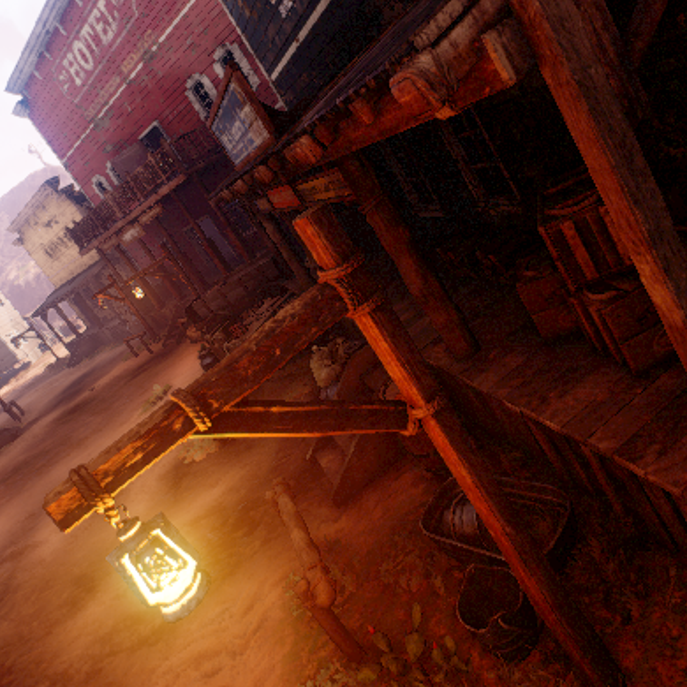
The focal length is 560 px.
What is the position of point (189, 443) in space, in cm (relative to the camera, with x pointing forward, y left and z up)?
(1133, 303, -189)

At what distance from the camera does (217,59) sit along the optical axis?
17.2 meters

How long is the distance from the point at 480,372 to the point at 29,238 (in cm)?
3656

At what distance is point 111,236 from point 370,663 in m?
20.5

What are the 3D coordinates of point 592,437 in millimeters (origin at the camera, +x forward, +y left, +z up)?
(3890, -1677, -612)

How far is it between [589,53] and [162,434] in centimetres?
224

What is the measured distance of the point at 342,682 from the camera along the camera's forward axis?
4745mm

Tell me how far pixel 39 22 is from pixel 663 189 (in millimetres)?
24395

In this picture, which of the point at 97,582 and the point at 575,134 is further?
the point at 97,582

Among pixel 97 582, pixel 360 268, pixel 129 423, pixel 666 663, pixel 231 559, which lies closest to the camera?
pixel 360 268

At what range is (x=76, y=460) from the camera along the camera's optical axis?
14957 millimetres

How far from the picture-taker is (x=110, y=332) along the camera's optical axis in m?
31.0

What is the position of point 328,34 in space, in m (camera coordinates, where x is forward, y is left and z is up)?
(7.64, 0.21, 4.45)

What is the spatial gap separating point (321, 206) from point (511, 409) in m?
2.91

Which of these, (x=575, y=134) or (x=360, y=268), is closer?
(x=575, y=134)

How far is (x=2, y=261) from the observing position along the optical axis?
256ft

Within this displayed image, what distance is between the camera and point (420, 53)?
2001 mm

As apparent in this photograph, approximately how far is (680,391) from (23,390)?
40.5 metres

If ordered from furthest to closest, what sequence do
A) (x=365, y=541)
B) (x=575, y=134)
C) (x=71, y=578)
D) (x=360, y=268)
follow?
(x=71, y=578) → (x=365, y=541) → (x=360, y=268) → (x=575, y=134)

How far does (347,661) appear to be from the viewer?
491 cm

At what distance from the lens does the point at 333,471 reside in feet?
23.3

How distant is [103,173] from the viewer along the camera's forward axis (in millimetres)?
25367

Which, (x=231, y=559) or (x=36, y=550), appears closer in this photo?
(x=231, y=559)
